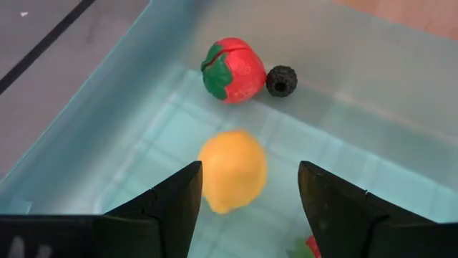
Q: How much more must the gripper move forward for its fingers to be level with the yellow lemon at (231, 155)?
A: 0.8in.
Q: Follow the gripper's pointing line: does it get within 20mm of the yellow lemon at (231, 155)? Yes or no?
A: Yes.
